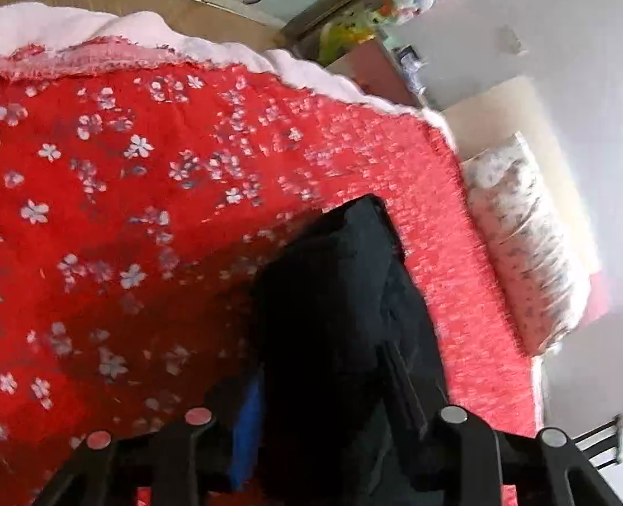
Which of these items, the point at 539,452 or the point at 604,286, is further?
the point at 604,286

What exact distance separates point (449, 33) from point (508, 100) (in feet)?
1.694

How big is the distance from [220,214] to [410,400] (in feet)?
0.421

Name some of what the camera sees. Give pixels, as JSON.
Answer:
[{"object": "pants", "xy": [347, 327]}]

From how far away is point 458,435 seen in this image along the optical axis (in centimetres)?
6.9

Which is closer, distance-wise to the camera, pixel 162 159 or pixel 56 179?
pixel 56 179

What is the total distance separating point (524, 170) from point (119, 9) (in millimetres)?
1613

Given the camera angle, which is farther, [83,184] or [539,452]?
[83,184]

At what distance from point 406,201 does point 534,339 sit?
1020mm

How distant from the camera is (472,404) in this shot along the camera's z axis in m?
0.456

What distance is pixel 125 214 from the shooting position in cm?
13.2

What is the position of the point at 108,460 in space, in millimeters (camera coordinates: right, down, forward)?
(-47, 47, 58)

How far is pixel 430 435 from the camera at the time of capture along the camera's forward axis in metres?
0.074

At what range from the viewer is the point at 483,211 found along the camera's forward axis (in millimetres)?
1122

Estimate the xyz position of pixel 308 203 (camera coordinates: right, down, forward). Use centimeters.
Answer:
(-0.2, -3.6, 24.8)

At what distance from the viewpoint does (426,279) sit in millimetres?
474

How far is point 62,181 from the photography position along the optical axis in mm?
109

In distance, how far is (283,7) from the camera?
5.041ft
